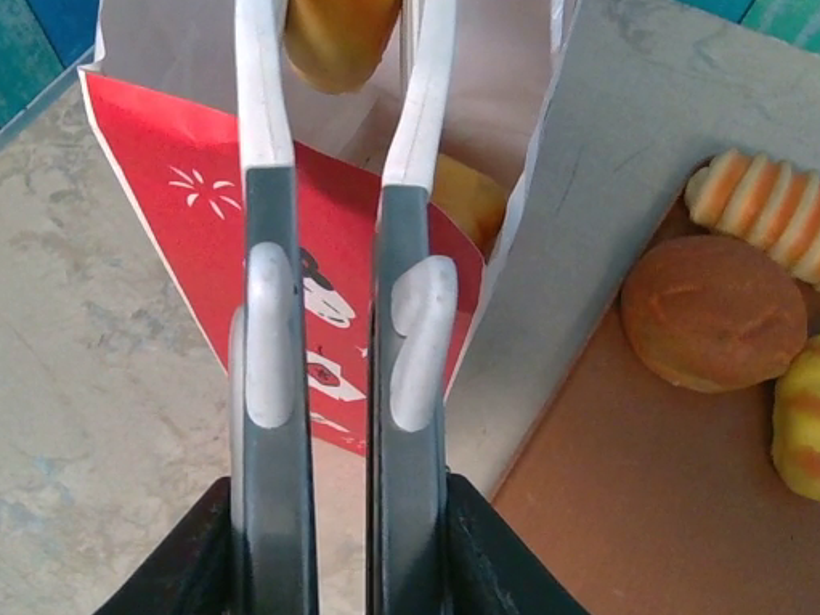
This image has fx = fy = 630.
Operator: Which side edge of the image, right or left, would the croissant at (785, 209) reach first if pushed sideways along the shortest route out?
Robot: right
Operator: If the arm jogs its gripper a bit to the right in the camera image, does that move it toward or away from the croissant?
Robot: toward
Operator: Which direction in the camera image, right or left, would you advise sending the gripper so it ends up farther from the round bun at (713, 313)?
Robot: left
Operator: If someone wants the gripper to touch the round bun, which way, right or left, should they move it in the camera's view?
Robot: right
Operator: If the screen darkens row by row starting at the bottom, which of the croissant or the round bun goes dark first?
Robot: the round bun
